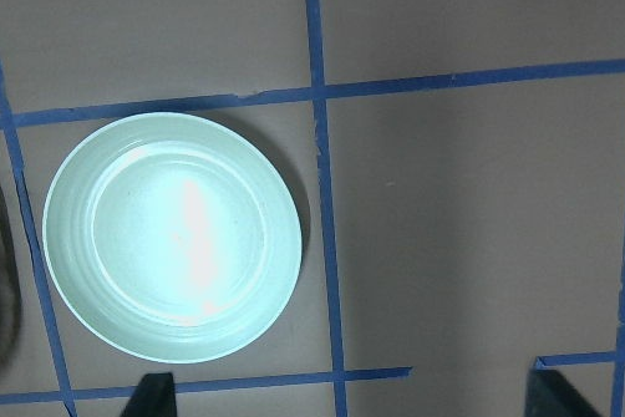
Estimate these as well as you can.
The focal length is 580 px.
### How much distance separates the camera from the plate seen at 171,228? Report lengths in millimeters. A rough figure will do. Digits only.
459

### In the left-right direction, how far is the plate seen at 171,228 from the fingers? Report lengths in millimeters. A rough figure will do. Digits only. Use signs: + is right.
-126

